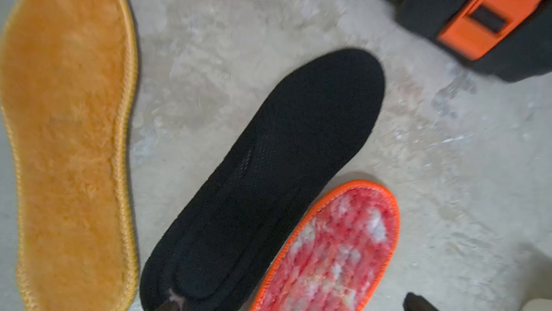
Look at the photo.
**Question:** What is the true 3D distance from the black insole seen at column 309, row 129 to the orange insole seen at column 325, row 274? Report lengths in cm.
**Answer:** 10.0 cm

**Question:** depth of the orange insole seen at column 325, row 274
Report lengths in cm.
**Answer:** Somewhere near 16.2 cm.

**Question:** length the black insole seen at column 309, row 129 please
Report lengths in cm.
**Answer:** Maybe 21.9 cm.

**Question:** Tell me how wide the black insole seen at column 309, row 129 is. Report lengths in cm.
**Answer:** I'd put it at 6.6 cm.

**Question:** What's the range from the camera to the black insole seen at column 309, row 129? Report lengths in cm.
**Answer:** 17.8 cm from the camera.

